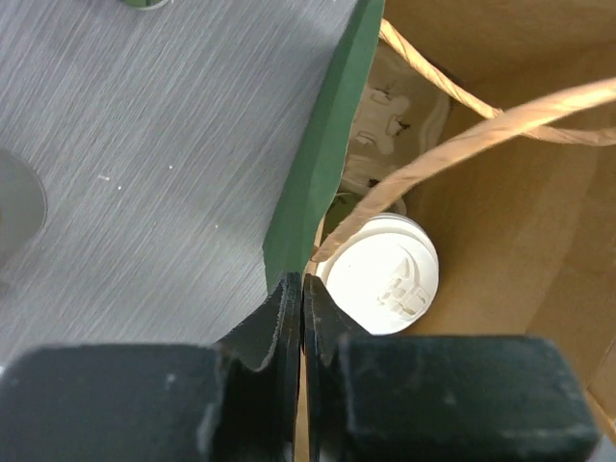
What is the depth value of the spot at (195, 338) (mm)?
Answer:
415mm
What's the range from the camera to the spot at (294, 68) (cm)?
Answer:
35.5cm
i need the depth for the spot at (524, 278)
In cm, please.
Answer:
20.1cm
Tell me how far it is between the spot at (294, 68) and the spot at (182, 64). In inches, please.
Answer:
4.1in
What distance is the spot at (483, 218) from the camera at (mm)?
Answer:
244mm
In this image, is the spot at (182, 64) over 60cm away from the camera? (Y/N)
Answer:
N
